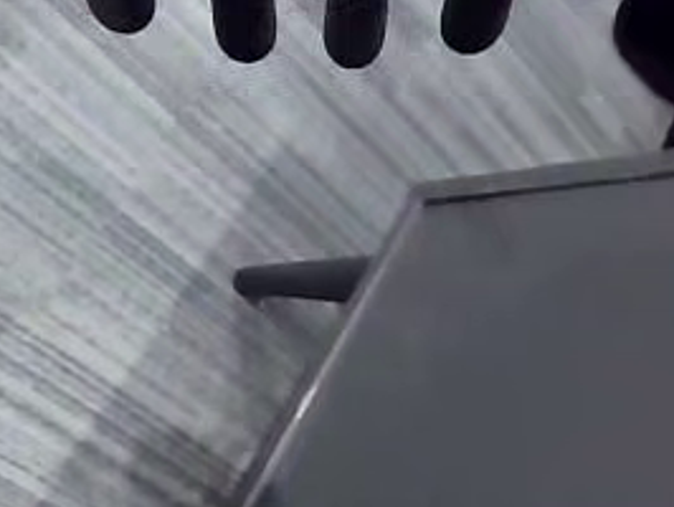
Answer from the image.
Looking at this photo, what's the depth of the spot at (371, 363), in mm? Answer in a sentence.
The camera is separated from the spot at (371, 363) by 417 millimetres.
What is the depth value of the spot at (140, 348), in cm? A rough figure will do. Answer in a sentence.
Relative to the camera, the spot at (140, 348) sits at a depth of 66 centimetres.
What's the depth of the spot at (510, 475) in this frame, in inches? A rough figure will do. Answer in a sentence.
Relative to the camera, the spot at (510, 475) sits at a depth of 12 inches.
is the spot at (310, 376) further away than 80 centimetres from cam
No.
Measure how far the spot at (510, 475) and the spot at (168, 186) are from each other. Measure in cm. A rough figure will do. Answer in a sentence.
Measured in 3D, the distance from the spot at (510, 475) to the spot at (168, 186) is 44 centimetres.
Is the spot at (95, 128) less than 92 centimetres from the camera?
Yes.
